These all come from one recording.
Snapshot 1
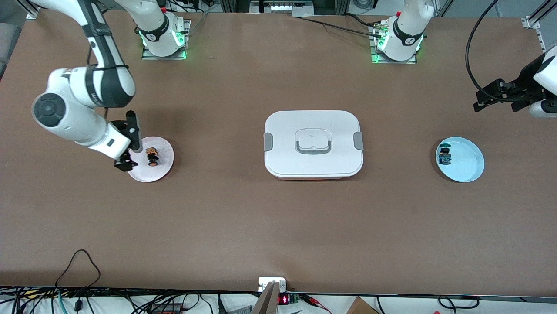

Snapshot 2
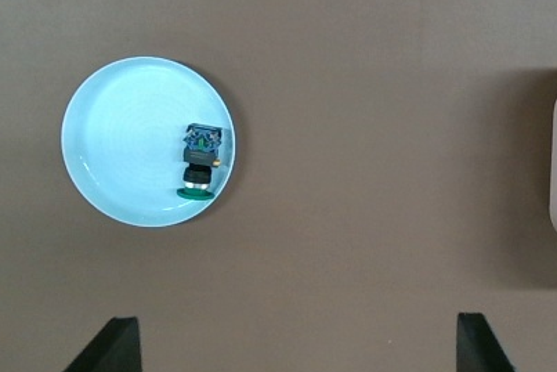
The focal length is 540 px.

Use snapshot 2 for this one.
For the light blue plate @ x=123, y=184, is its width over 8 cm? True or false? true
